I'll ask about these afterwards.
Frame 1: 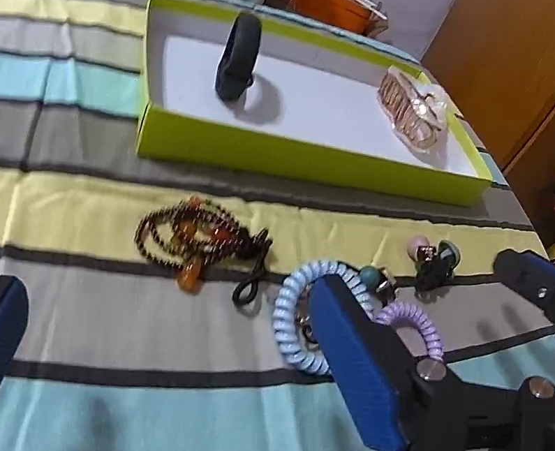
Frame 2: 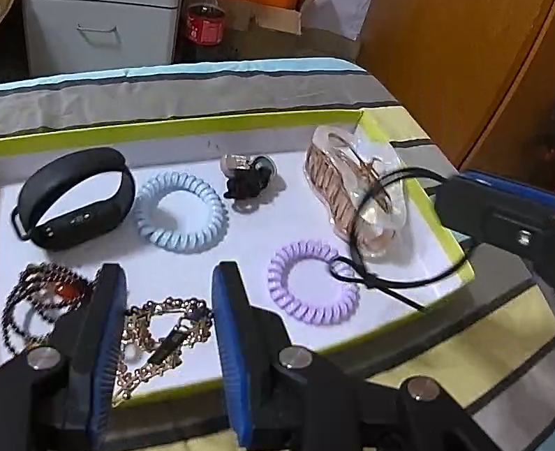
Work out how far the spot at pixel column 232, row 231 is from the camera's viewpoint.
25.1 cm.
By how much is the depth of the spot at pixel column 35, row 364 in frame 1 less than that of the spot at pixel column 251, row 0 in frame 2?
93.3 cm.
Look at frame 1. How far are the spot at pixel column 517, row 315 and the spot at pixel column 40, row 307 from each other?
31.5 cm.
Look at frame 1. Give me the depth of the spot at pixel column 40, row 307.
15.3 cm.
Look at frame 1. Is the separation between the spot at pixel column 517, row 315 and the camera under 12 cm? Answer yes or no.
No.
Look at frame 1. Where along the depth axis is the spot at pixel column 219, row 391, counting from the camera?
16.9 cm.
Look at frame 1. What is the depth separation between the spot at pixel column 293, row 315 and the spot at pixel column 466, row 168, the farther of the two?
15.7 cm.
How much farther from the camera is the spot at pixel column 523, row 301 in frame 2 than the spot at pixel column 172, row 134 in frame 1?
7.2 cm.
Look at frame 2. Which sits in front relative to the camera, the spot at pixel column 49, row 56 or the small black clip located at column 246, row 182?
The small black clip located at column 246, row 182.
